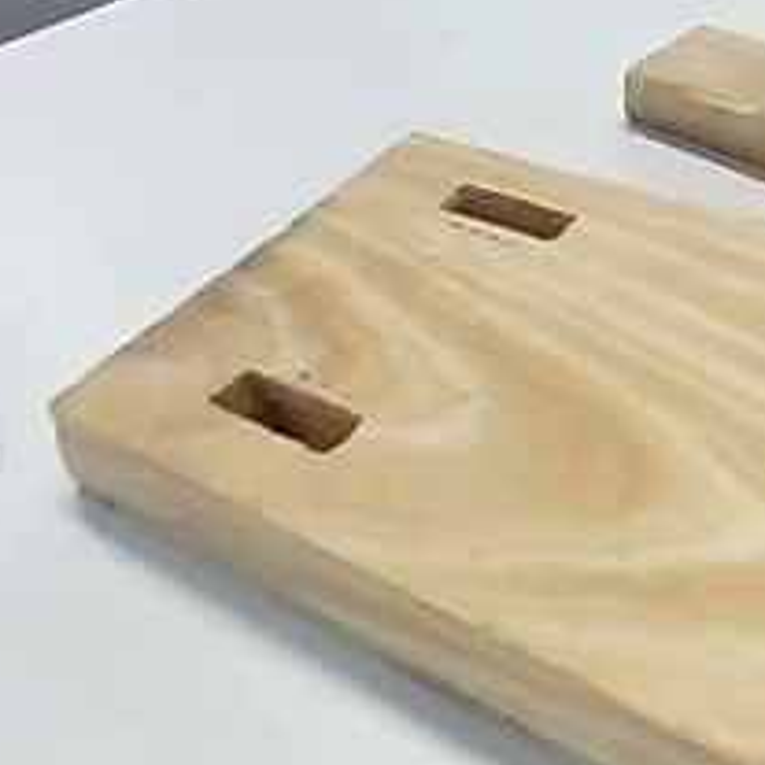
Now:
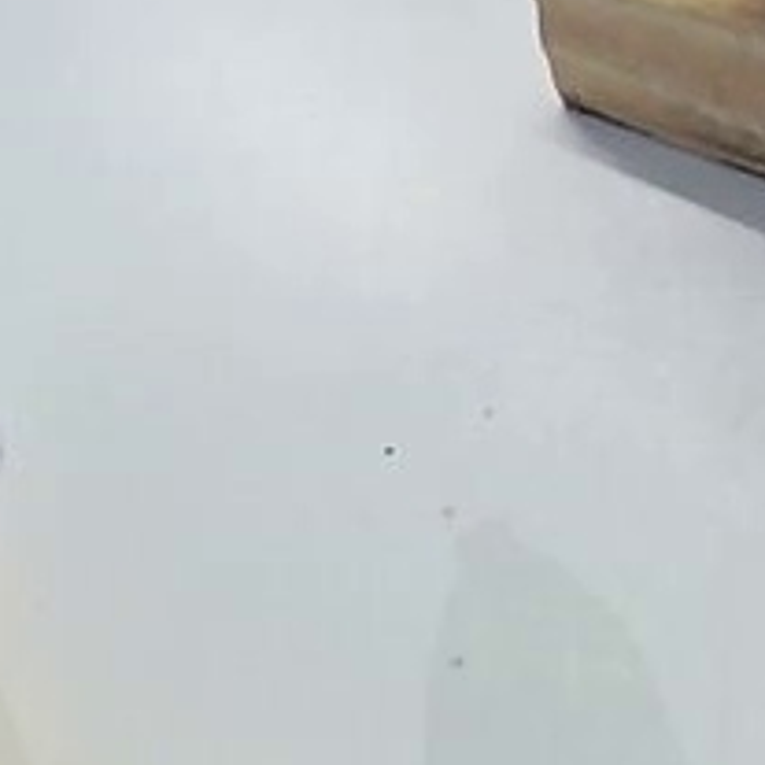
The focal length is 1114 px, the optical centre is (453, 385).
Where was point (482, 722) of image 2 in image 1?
out of view
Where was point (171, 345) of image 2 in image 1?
out of view
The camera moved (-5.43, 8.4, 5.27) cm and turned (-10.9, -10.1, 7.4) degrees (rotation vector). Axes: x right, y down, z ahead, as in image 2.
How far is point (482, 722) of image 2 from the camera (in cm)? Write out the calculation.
In image 1: out of view, so can't triangulate
Estimated depth ≈ 14.0 cm
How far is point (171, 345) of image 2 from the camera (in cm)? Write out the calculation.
In image 1: out of view, so can't triangulate
Estimated depth ≈ 20.0 cm
